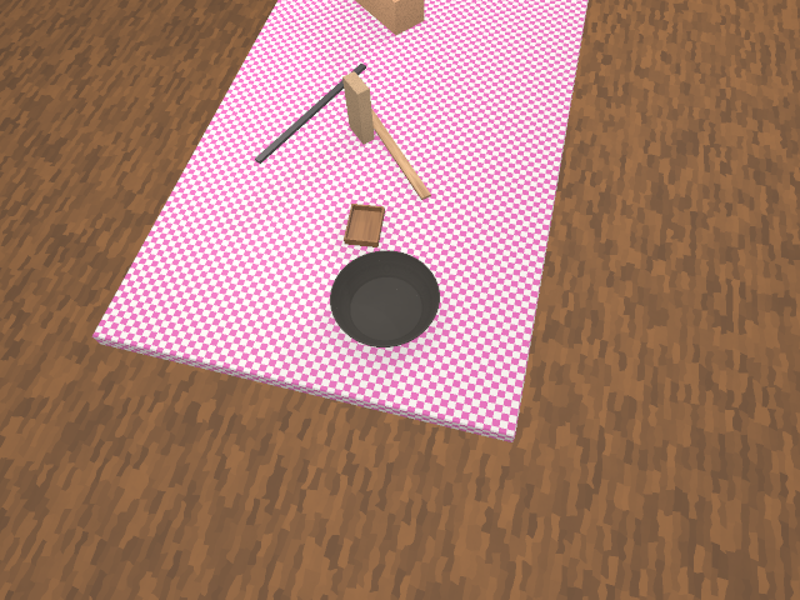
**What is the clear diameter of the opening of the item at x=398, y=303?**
6.0 inches

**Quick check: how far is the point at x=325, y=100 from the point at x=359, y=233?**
11.9 inches

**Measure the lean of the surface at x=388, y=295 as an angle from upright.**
90°

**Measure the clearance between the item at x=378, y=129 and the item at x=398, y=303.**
5.5 inches

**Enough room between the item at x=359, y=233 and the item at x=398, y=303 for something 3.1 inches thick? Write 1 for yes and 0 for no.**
0

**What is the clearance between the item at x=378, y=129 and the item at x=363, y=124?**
0.4 inches

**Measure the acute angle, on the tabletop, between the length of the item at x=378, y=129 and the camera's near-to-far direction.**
24°

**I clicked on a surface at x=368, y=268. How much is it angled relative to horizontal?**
53°

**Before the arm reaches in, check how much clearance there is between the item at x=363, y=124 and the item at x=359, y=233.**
5.5 inches

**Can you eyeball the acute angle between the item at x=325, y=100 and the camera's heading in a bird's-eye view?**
40°

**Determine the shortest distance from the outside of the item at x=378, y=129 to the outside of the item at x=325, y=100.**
0.5 inches

